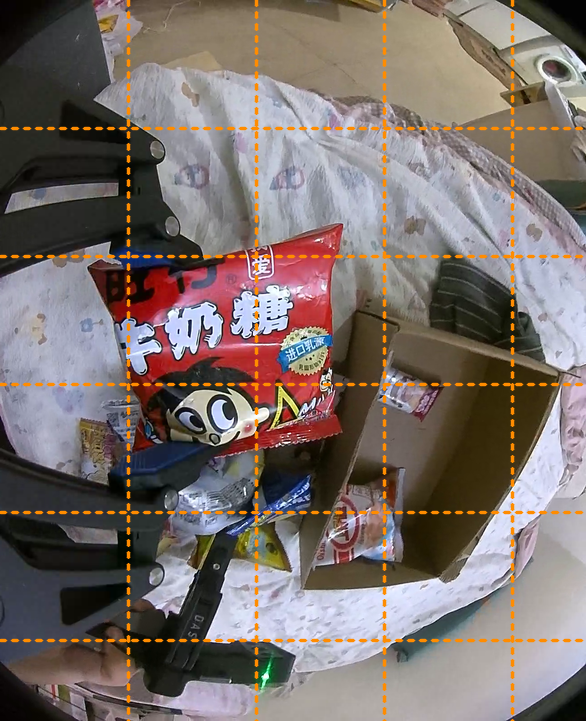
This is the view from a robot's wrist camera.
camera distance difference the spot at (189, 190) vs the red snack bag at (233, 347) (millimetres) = 67
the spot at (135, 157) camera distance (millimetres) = 52
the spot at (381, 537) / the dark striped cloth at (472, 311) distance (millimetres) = 256
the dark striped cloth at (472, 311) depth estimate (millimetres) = 240
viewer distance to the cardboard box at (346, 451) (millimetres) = 187
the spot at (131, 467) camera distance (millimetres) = 67
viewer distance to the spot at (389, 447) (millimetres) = 285
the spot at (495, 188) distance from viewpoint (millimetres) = 211
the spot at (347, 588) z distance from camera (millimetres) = 227
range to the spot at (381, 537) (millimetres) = 247
